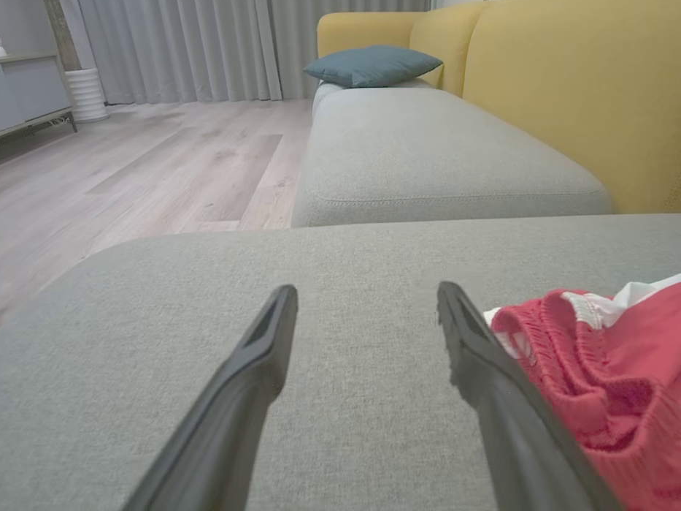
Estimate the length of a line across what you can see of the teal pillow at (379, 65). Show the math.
Real size ≈ 64.8 cm
Endpoints: (304, 68), (441, 63)
Size in the image = sqrt((441 - 304)^2 + (68 - 63)^2) = 137 px
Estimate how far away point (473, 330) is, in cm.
8.7
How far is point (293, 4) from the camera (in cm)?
307.0
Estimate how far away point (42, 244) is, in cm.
111.6
